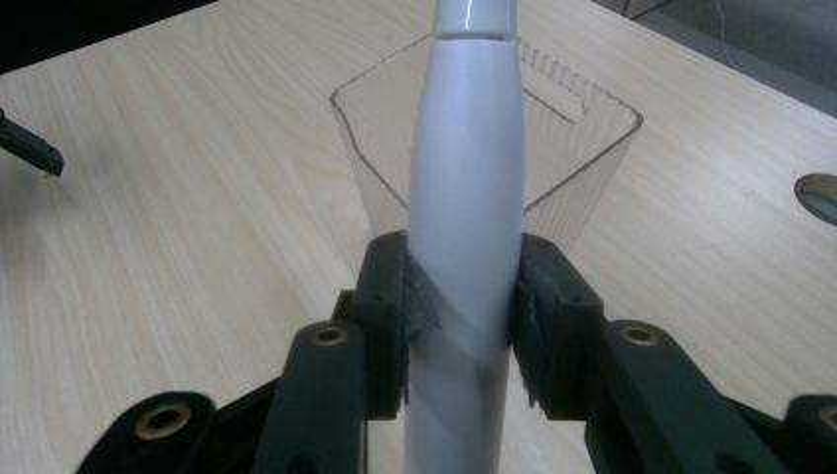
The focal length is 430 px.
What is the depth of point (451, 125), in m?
0.083
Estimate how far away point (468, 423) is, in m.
0.094
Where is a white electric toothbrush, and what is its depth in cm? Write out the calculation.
Location: (466, 178)
Endpoints: (408, 235), (519, 239)
Size in pixels = sqrt((519 - 408)^2 + (239 - 235)^2) = 111 px
Real size ≈ 2.3 cm
Distance from the camera = focal length * real size / size in pixels = 430 * 2.3 / 111 = 8.9 cm
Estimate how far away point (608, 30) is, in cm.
41.5
